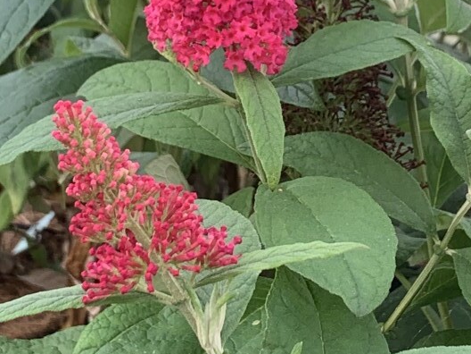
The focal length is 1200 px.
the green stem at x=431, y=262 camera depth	63.0 cm
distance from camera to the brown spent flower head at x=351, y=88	70.8 cm
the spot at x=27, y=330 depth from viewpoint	93.4 cm
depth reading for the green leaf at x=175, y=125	67.6 cm
